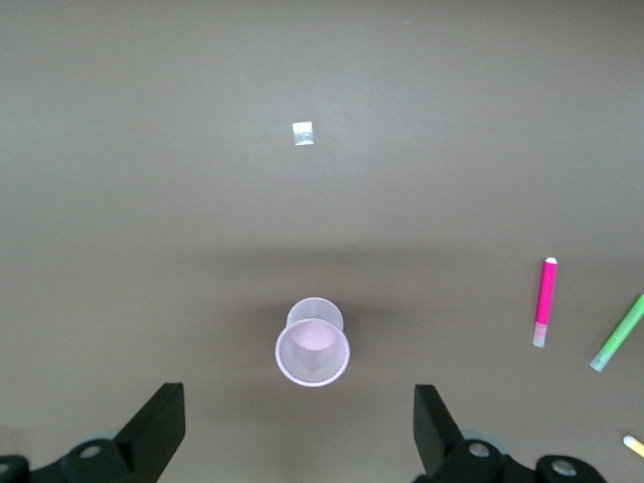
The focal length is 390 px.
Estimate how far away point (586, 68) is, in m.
0.496
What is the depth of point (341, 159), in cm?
52.2
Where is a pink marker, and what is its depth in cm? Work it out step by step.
Location: (548, 276)
Opposite edges: (539, 346), (551, 258)
Span in pixels = sqrt((551 - 539)^2 + (346 - 258)^2) = 89 px
Physical span: about 13.4 cm
Distance = focal length * physical span / span in pixels = 390 * 13.4 / 89 = 58.7 cm
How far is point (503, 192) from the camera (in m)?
0.529
